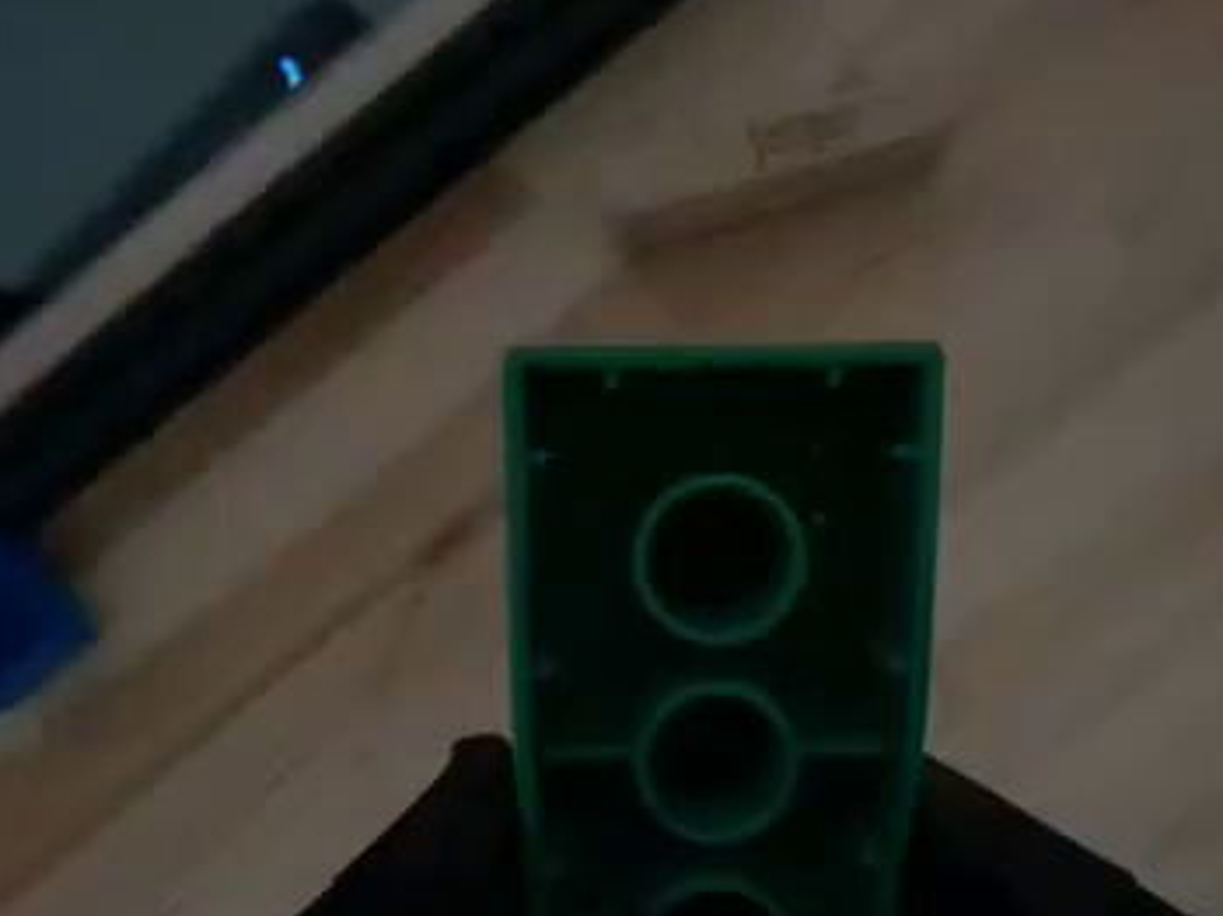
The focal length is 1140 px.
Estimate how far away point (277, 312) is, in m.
0.261
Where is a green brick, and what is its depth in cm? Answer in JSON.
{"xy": [721, 470], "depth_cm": 9.5}
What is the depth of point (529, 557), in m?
0.092
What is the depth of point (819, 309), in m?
0.256
